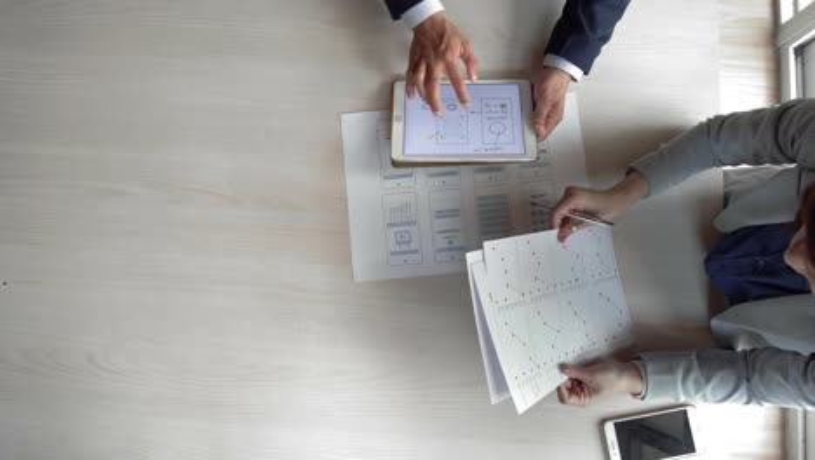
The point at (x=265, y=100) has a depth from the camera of 1.158 m.
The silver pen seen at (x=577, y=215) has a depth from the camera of 1.096 m.
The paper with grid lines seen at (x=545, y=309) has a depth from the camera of 1.116 m.
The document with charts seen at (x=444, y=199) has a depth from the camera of 1.157 m.
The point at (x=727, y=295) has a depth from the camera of 1.143 m.
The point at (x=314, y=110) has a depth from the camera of 1.156 m.
